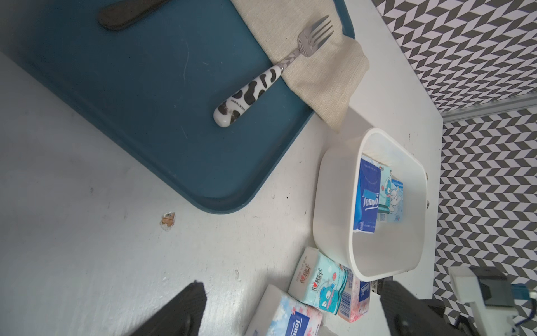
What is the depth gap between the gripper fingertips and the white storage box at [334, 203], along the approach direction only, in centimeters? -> 11.7 centimeters.
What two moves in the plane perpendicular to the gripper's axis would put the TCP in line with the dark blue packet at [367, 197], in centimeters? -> Right: 10.3 centimeters, then down: 3.5 centimeters.
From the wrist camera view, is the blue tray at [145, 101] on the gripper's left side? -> Yes.
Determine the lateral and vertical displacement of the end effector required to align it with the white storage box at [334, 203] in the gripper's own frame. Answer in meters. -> Right: 0.062 meters, then down: 0.035 meters.
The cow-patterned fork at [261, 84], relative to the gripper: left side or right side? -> Left.
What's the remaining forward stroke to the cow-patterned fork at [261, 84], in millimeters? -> 132 millimeters.
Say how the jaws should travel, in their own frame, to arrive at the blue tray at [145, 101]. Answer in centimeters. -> Left: 9.6 centimeters, then up: 7.2 centimeters, then forward: 7.9 centimeters.
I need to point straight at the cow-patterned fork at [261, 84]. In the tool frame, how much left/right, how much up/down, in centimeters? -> Left: 1.8 centimeters, then up: 8.1 centimeters.
